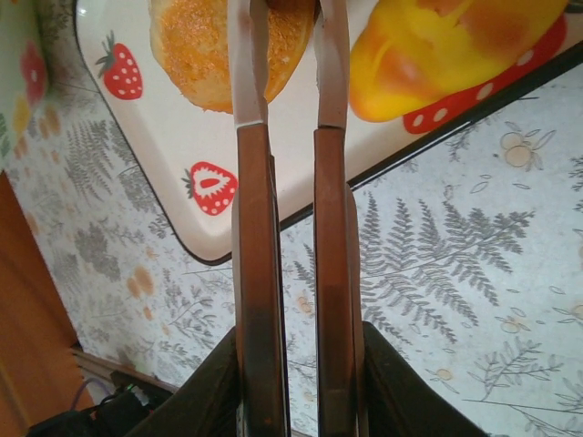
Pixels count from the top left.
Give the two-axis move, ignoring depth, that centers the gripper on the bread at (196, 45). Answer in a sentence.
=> You'd go 0.038 metres to the left and 0.071 metres up.
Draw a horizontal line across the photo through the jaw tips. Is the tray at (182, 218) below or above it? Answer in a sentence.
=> In the photo, the tray at (182, 218) is above the jaw tips.
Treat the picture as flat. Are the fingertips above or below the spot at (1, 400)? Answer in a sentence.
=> In the picture, the fingertips are above the spot at (1, 400).
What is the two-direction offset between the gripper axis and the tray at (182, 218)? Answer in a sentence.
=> In gripper coordinates, pointing the fingers straight at the tray at (182, 218) calls for a shift of 0.102 metres to the left and 0.071 metres down.
